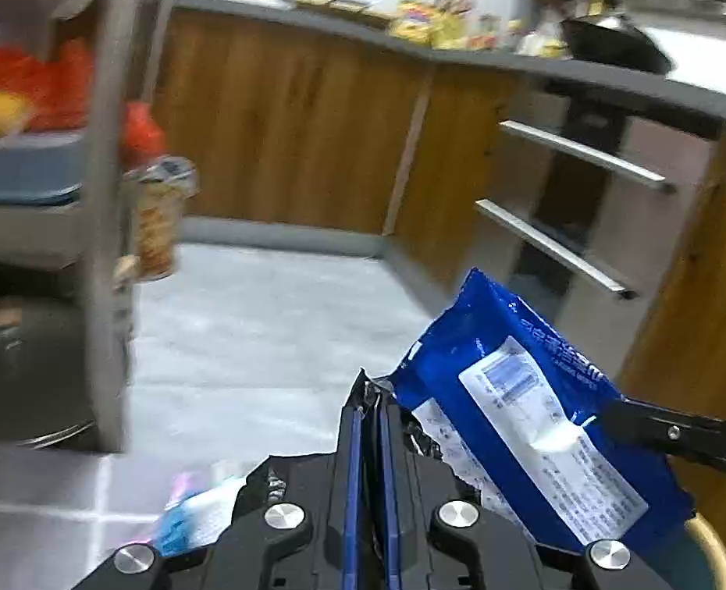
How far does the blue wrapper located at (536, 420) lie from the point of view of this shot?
0.22 m
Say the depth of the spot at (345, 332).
1.25 m
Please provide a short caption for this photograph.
Robotic gripper with blue package in kitchen
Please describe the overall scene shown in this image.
A dark mechanical gripper occupies the foreground, with a shiny blue package bearing white labels beside it. Behind it, a light tiled floor extends towards wooden cabinets beneath a grey countertop that holds various items. A metal rack stands on the left, and a front with two long metallic handles is visible on the right.
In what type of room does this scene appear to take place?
The scene appears to take place in a kitchen.
